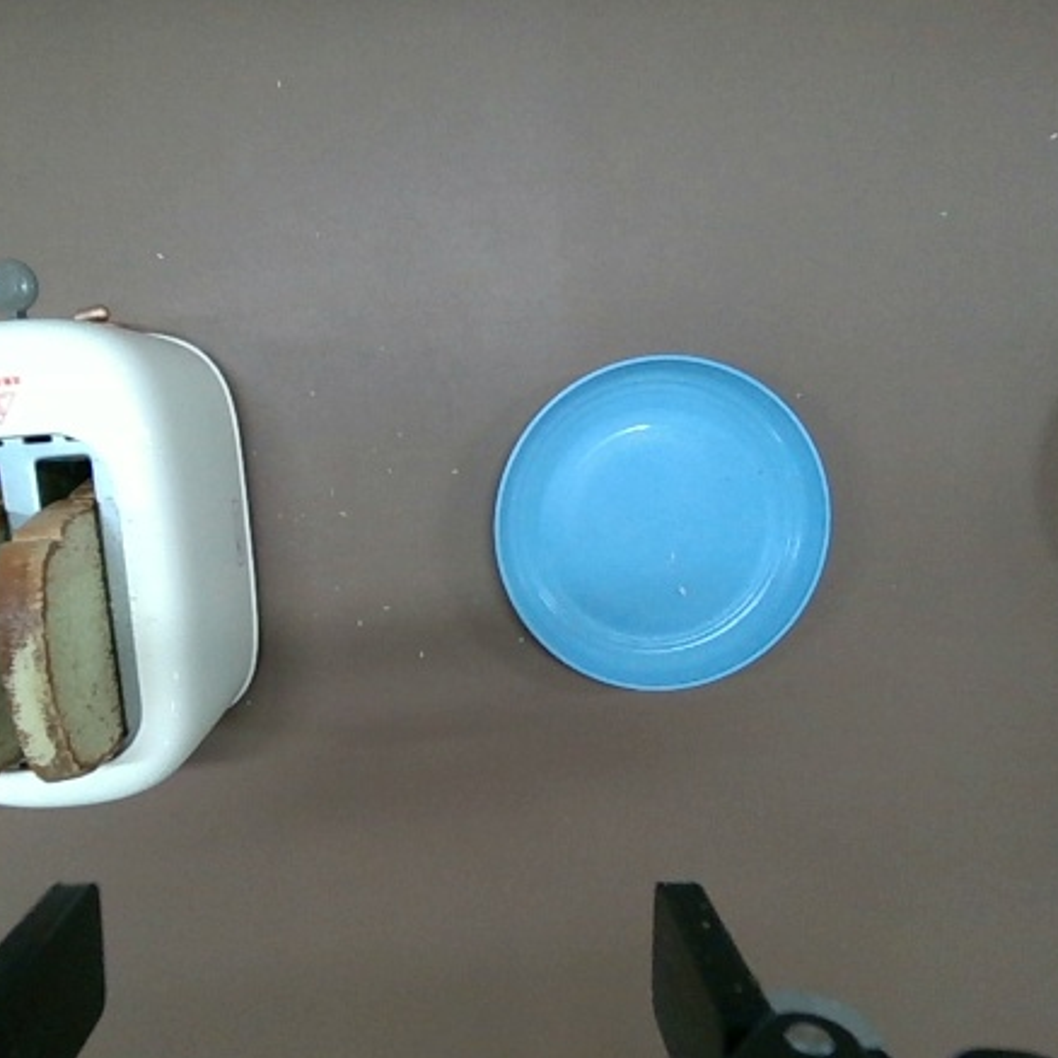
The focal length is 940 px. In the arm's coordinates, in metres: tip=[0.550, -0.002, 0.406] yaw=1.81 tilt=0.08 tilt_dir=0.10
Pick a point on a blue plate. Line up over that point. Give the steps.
Blue plate: at (663, 520)
Going straight down, the gripper lands at: (431, 538)
Error right in the picture ≈ 0.140 m
Error up in the picture ≈ 0.009 m
Picture right, in the arm's axes = (cos(yaw), sin(yaw)) = (cos(1.81), sin(1.81)) = (-0.237, 0.972)
Picture up, in the arm's axes = (-sin(yaw), cos(yaw)) = (-0.972, -0.237)
Move = error right × picture right + error up × picture up = 0.140 × (-0.237, 0.972) + 0.009 × (-0.972, -0.237) = (-0.042, 0.134) m
Goal = tip + move = (0.550, -0.002) + (-0.042, 0.134) = (0.508, 0.132) m
Length of the move = √((-0.042)² + 0.134²) = 0.140 m
Lined up before moving (within 0.02 m)? 0.140 ≥ 0.02, so no
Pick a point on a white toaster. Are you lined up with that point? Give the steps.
White toaster: at (182, 491)
Going straight down, the gripper lands at: (431, 538)
Error right in the picture ≈ -0.111 m
Error up in the picture ≈ 0.046 m
Picture right, in the arm's axes = (cos(yaw), sin(yaw)) = (cos(1.81), sin(1.81)) = (-0.237, 0.972)
Picture up, in the arm's axes = (-sin(yaw), cos(yaw)) = (-0.972, -0.237)
Move = error right × picture right + error up × picture up = -0.111 × (-0.237, 0.972) + 0.046 × (-0.972, -0.237) = (-0.018, -0.119) m
Goal = tip + move = (0.550, -0.002) + (-0.018, -0.119) = (0.532, -0.121) m
Length of the move = √((-0.018)² + (-0.119)²) = 0.120 m
Lined up (within 0.02 m)? 0.120 ≥ 0.02, so no
